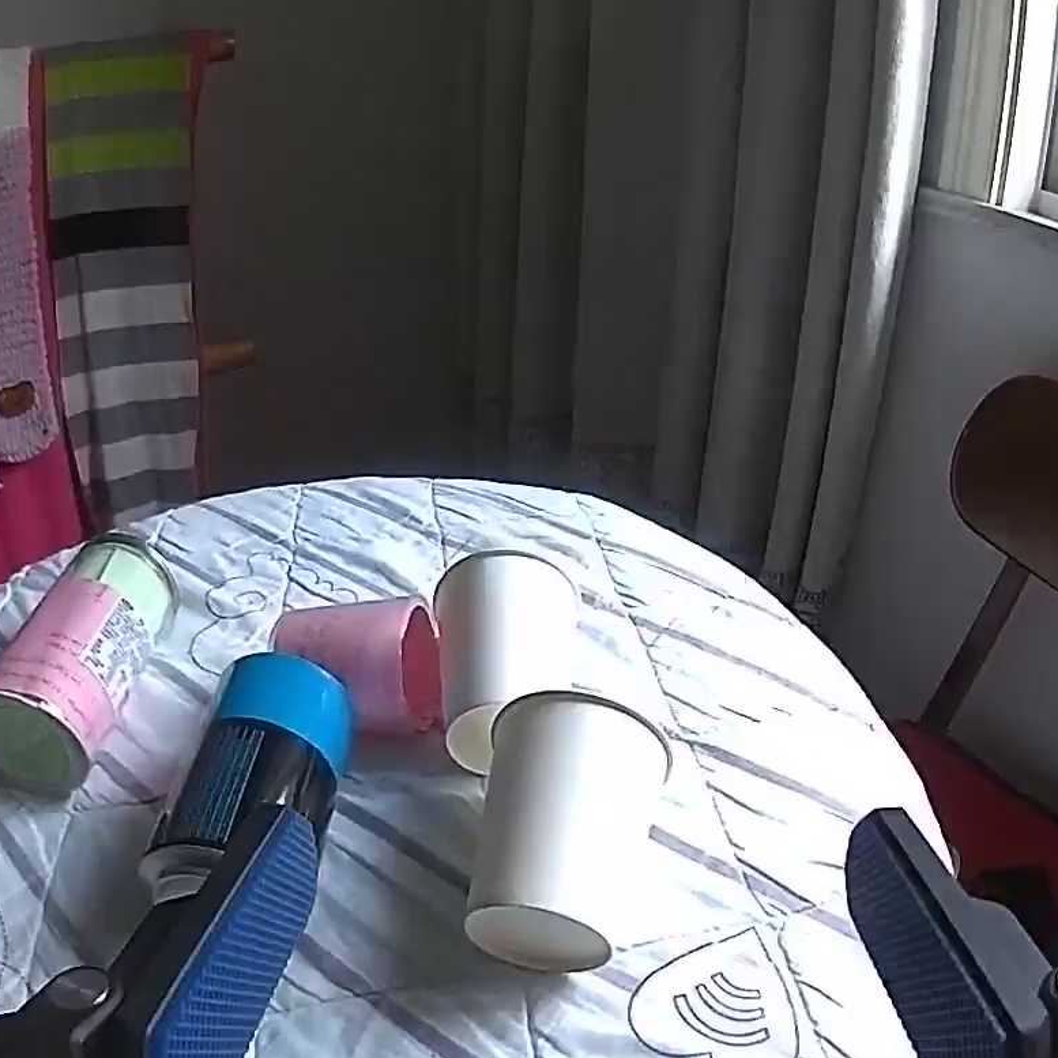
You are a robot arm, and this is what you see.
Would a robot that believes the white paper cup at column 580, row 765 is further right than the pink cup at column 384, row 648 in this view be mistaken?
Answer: No.
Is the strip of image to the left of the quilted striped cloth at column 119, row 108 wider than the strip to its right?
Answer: No.
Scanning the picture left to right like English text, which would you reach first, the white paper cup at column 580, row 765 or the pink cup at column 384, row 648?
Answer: The pink cup.
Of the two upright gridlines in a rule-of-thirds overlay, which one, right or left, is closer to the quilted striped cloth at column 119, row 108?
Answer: Left.
